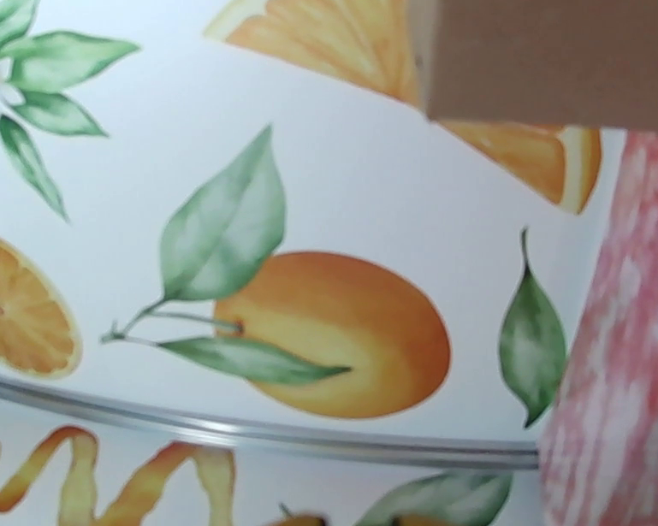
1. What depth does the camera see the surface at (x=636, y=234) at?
38.5 centimetres
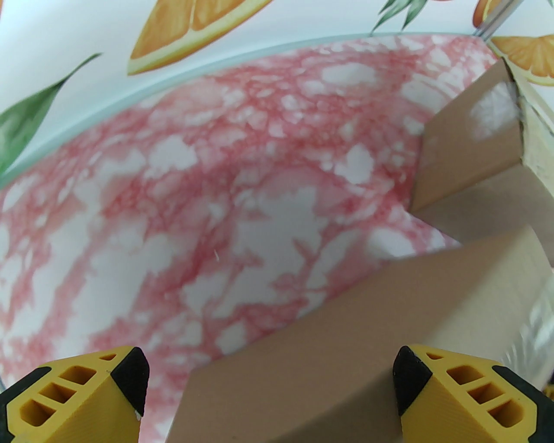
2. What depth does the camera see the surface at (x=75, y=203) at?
24.5 centimetres
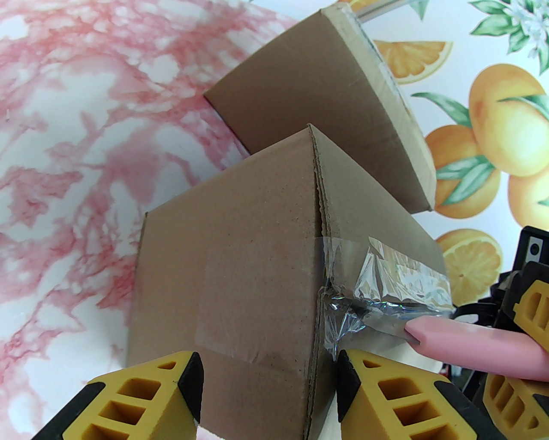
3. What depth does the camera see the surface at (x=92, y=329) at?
16.7 centimetres
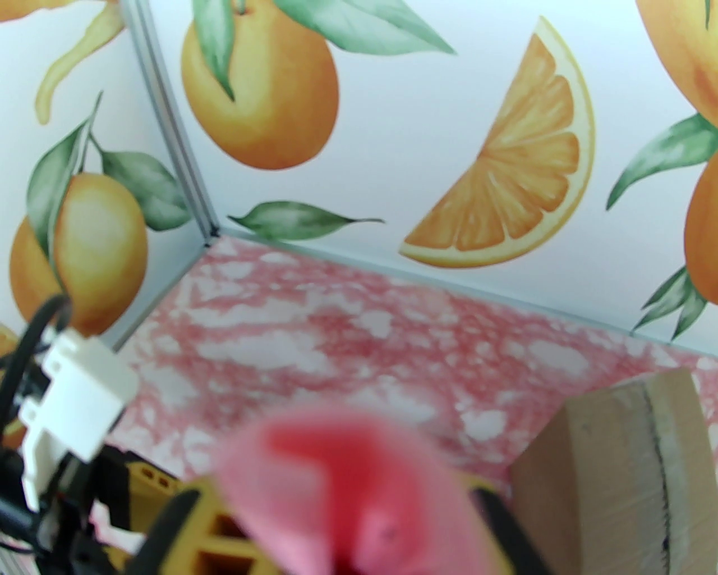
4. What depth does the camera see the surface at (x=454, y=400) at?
37.8 centimetres
